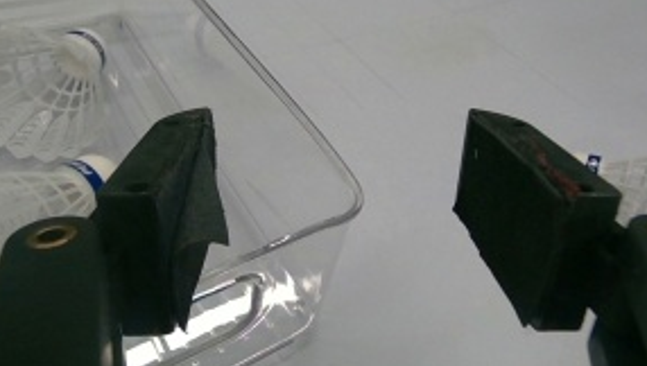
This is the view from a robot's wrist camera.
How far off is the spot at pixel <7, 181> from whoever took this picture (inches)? Looks like 6.5 inches.
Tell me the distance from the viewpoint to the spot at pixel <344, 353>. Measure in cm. I'd estimate 18.9 centimeters.
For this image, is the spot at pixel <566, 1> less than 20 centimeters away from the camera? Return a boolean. false
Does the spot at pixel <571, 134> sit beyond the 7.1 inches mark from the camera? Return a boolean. true
